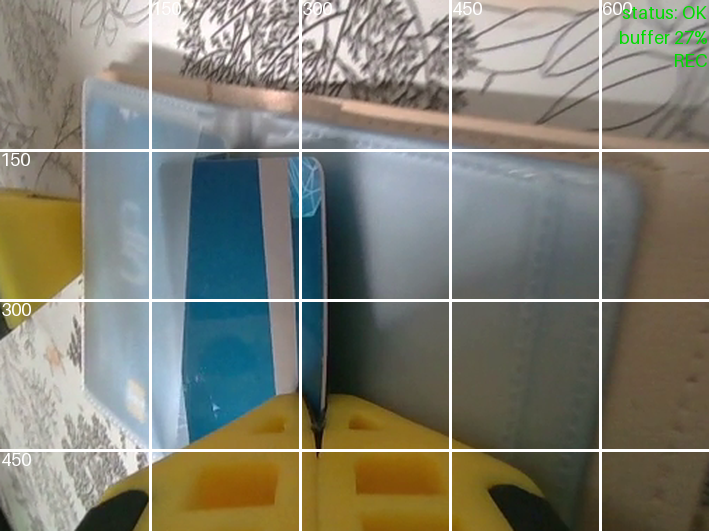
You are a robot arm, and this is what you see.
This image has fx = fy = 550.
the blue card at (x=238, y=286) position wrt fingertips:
14 mm to the left, 17 mm up and 17 mm forward
